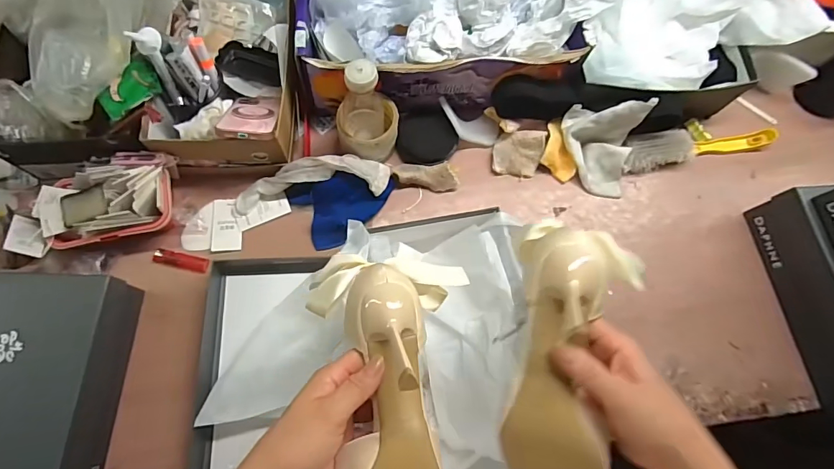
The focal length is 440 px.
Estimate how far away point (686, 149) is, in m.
0.653
